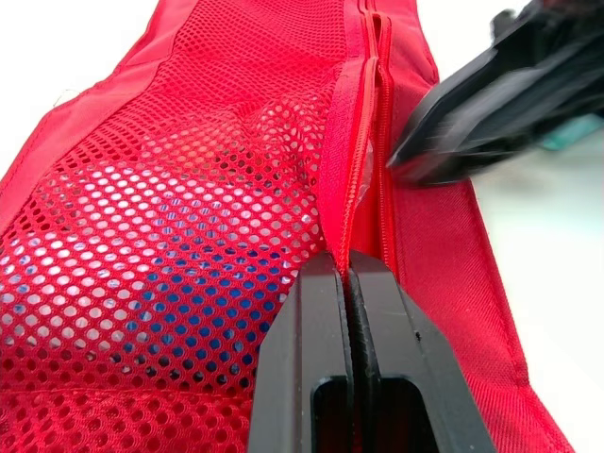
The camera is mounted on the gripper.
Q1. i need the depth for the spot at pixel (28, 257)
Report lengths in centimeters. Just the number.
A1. 10.1

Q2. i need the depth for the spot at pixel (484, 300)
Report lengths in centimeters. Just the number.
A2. 11.7

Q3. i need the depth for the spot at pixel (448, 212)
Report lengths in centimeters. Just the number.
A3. 13.3

